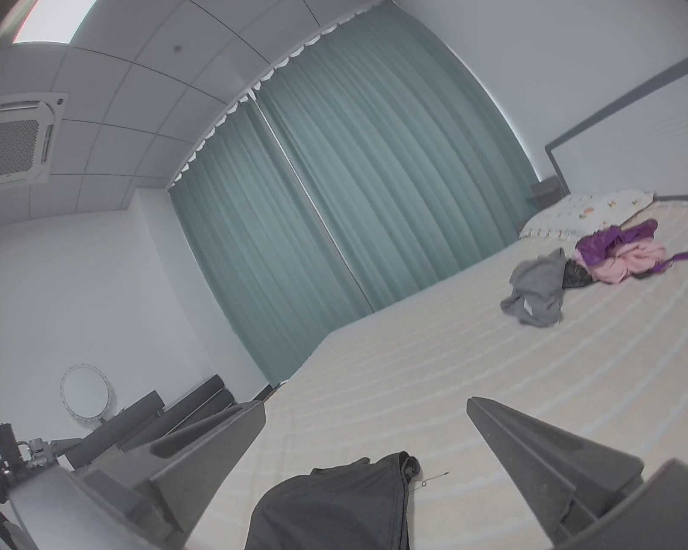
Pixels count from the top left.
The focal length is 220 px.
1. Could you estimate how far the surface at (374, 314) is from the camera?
1.46 meters
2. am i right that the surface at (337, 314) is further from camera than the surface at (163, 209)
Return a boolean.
false
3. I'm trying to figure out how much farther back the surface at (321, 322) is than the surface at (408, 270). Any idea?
0.33 meters
